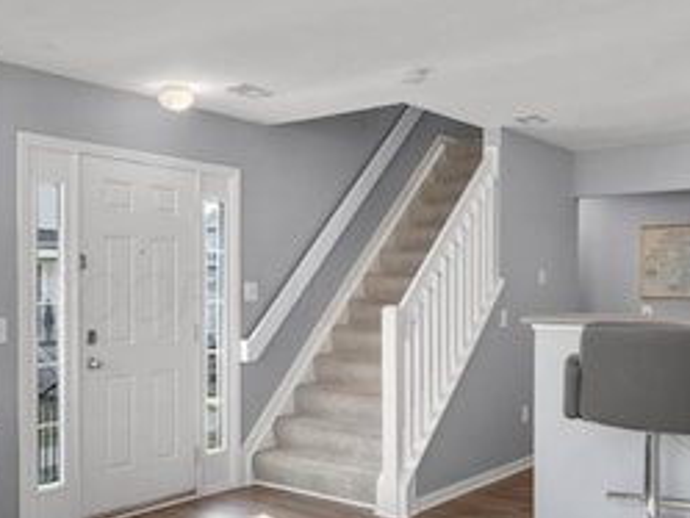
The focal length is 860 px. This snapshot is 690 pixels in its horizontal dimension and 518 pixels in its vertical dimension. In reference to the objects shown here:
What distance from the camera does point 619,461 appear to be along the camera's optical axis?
13.1 feet

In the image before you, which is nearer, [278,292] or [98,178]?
[98,178]

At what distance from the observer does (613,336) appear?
348 centimetres

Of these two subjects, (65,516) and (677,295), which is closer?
(65,516)

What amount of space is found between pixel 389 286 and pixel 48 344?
10.2 feet

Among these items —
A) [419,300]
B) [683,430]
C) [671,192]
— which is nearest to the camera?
[683,430]

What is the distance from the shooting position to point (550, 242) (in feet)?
22.0

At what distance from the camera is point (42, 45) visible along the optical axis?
3.78 metres

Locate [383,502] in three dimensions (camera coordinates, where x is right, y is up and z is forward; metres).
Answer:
(0.20, -1.39, 4.93)

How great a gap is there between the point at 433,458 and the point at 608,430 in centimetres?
142

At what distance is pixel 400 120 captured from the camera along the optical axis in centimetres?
718

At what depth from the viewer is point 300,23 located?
12.0ft

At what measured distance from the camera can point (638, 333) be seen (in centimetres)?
343

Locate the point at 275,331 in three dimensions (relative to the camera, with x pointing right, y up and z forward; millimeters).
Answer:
(-487, -492, 5794)

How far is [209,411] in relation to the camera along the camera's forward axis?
5327 mm

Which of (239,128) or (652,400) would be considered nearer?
(652,400)

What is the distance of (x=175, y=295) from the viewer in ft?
16.4

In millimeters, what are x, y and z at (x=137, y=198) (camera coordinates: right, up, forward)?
(-1183, 343, 4743)

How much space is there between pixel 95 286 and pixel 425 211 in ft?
11.6

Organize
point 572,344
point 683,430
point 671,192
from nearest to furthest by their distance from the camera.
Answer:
point 683,430
point 572,344
point 671,192

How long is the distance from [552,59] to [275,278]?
7.49ft

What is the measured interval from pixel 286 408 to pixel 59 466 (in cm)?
196

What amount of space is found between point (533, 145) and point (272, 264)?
6.97 feet
